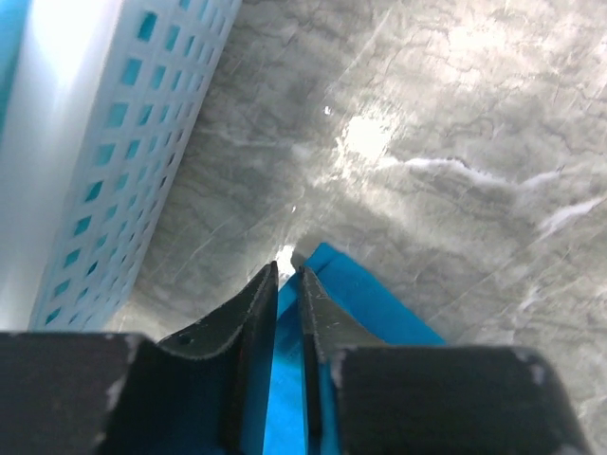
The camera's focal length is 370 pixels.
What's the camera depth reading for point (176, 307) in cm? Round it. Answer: The range from the camera to point (176, 307) is 19 cm.
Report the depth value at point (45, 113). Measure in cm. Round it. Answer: The camera depth at point (45, 113) is 5 cm.
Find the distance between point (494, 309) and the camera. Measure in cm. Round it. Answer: As far as I can tell, point (494, 309) is 14 cm from the camera.
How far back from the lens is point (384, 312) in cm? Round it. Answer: From the viewpoint of this photo, point (384, 312) is 15 cm away.
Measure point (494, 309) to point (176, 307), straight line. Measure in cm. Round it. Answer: The vector from point (494, 309) to point (176, 307) has a length of 15 cm.
